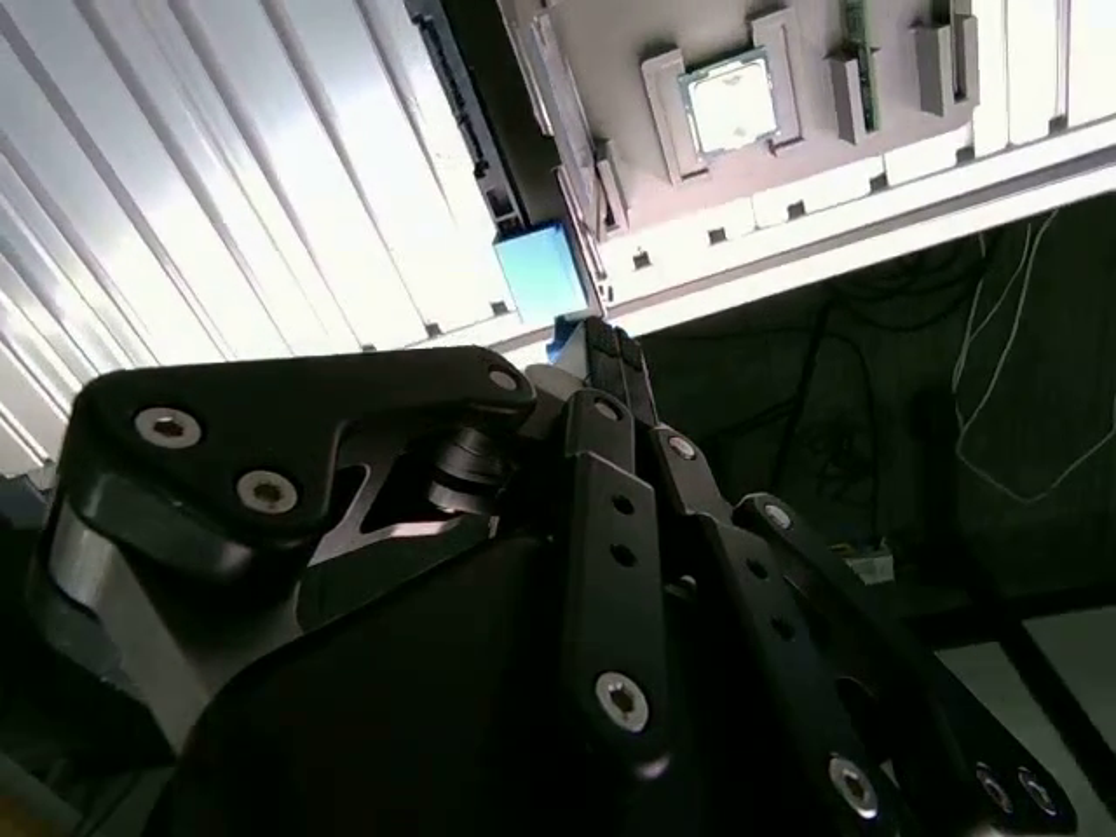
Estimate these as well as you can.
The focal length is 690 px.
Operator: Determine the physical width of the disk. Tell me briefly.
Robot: The breadth of the disk is about 2 centimetres.
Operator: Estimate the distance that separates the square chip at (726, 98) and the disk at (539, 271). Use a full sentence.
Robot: In the real scene, the square chip and the disk are separated by 16 centimetres, point to point.
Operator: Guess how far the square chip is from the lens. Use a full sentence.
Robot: The photo places the square chip at a depth of 30 centimetres.
